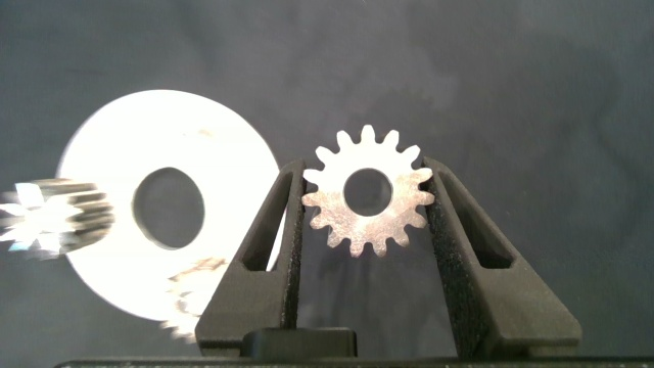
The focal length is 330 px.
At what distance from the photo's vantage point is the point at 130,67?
0.200 meters

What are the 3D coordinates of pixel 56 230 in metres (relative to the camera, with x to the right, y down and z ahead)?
(-0.146, 0.024, 0.174)

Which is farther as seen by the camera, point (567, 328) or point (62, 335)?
point (62, 335)

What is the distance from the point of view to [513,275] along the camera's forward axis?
0.241 ft

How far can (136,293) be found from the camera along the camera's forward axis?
20.5 cm

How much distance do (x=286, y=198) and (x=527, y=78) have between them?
0.535ft

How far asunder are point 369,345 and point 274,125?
14.5cm

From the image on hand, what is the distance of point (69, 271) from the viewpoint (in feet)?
0.696

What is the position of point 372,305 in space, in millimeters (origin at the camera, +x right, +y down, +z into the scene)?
(25, 73, 201)

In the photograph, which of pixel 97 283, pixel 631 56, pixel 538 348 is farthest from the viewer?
pixel 97 283

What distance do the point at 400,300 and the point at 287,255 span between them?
141 mm

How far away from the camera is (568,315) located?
0.065m

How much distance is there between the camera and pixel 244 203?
0.638ft

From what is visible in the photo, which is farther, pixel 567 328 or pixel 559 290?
pixel 559 290

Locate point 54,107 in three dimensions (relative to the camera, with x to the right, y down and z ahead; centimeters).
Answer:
(-17.2, -4.8, 20.5)

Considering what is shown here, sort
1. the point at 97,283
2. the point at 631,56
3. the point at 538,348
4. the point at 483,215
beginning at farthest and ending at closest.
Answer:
the point at 97,283 > the point at 631,56 > the point at 483,215 > the point at 538,348

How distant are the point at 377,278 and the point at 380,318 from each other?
0.025m

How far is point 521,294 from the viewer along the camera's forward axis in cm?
7.0

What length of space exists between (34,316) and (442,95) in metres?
0.293

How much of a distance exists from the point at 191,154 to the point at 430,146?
141 mm

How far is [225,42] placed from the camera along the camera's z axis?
195 mm

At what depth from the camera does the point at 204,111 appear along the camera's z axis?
0.196 m

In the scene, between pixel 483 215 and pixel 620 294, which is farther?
pixel 620 294
